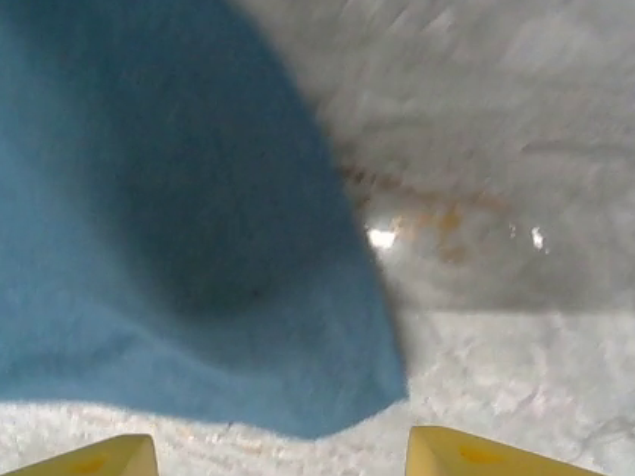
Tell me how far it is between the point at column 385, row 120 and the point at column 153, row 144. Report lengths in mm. Estimated: 39 mm.
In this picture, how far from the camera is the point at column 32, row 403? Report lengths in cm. Close to 13.3 cm.
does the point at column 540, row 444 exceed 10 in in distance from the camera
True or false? False.
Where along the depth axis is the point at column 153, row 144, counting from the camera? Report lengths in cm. I'd say 9.8 cm.
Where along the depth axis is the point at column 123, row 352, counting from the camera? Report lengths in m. 0.124 m.
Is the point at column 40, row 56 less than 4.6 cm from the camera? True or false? False.
